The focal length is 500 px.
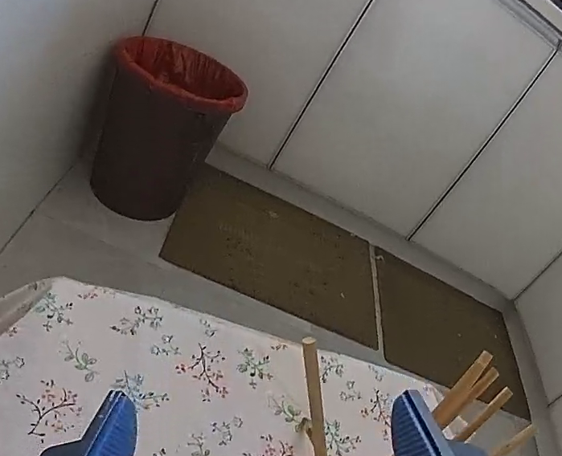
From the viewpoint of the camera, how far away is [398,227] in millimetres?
1252

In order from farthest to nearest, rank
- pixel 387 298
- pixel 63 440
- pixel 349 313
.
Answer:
pixel 387 298 > pixel 349 313 > pixel 63 440

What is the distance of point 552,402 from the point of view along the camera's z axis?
1018mm

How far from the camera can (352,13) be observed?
3.111 feet

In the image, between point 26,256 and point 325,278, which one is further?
point 325,278

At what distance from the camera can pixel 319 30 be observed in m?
0.977

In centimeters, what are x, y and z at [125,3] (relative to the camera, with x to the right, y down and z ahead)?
(-26.9, -40.2, 78.2)

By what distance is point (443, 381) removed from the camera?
3.423 ft

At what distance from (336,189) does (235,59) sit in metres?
0.398

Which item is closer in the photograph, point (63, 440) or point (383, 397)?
point (63, 440)

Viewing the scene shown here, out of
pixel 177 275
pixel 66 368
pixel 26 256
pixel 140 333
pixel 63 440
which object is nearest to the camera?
pixel 63 440

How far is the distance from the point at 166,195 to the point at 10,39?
0.516 meters

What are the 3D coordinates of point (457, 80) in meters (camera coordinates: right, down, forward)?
(0.383, -0.327, 1.002)

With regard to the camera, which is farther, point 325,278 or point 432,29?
point 325,278

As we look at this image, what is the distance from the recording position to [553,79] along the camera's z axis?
3.158 ft

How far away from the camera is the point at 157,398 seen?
408 mm

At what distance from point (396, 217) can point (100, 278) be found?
0.740 metres

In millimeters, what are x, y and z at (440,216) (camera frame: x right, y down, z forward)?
(401, -35, 1210)

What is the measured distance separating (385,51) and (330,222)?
476mm

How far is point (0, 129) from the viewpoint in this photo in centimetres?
54.9

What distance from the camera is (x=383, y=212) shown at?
122.6cm

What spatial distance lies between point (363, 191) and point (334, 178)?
0.077 metres

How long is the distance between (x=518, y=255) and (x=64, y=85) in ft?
3.815
